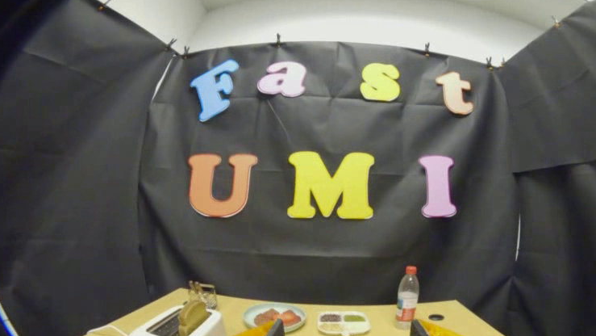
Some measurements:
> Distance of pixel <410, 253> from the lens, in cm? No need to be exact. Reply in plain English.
Looking through the camera, pixel <410, 253> is about 93 centimeters away.
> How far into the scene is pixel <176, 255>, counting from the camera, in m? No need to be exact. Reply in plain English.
From where the picture was taken, pixel <176, 255> is about 1.03 meters away.
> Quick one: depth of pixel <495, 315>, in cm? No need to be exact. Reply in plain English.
The distance from the camera to pixel <495, 315> is 73 centimeters.
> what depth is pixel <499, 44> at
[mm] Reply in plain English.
Along the camera's viewing axis, pixel <499, 44> is 1081 millimeters out.
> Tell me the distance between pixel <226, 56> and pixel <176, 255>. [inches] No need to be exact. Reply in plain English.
Taking depth into account, pixel <226, 56> and pixel <176, 255> are 46 inches apart.
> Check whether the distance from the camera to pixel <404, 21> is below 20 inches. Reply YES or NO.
NO
